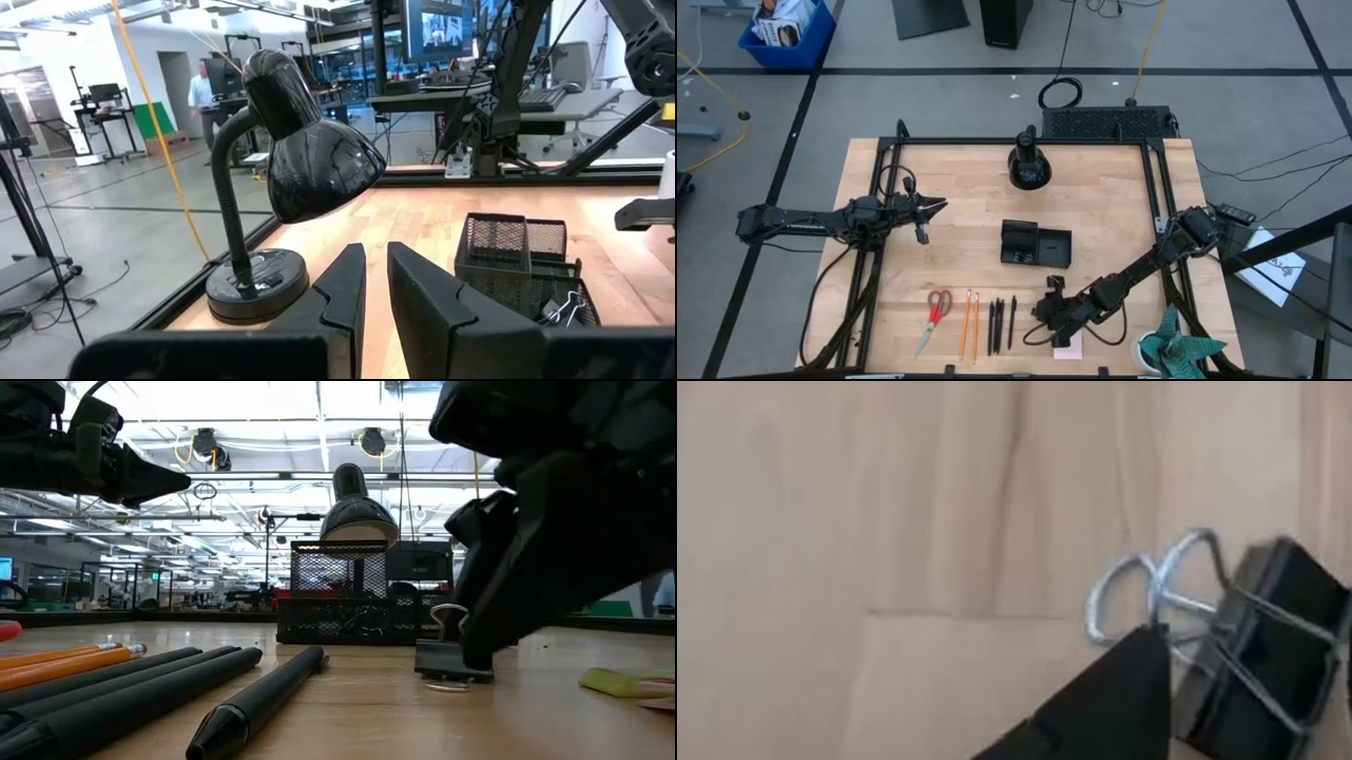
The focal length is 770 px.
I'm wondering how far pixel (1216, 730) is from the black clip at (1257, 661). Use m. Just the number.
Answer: 0.012
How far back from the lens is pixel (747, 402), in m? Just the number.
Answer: 0.150
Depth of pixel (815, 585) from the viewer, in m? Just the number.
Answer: 0.137
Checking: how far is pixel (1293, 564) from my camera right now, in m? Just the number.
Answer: 0.111
